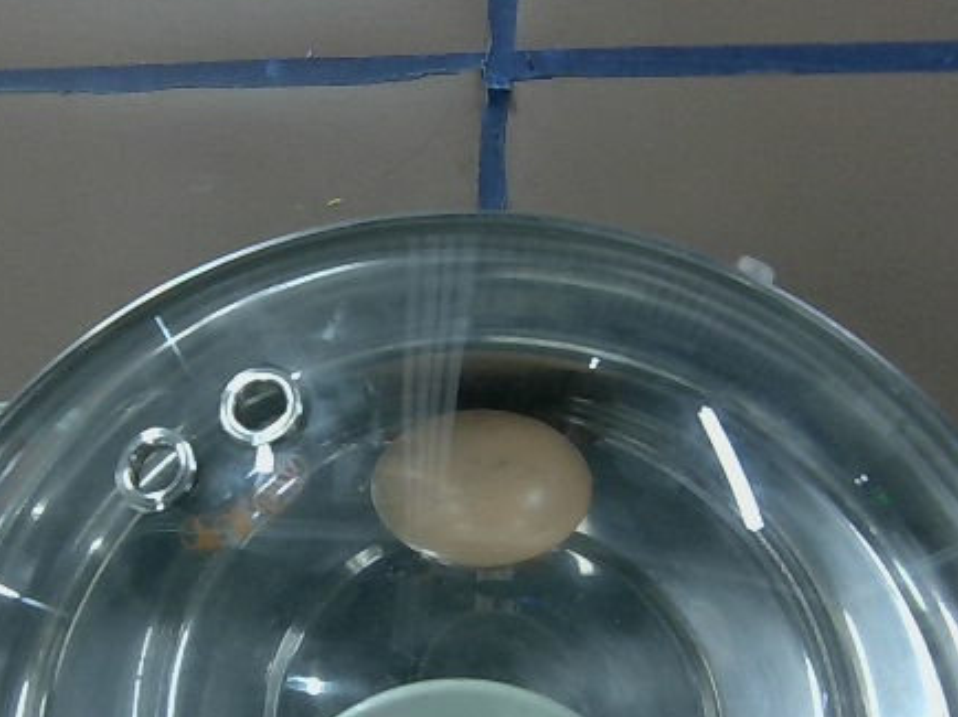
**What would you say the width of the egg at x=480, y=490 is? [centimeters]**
Looks like 6.1 centimeters.

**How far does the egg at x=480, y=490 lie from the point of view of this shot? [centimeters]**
Its depth is about 28.0 centimeters.

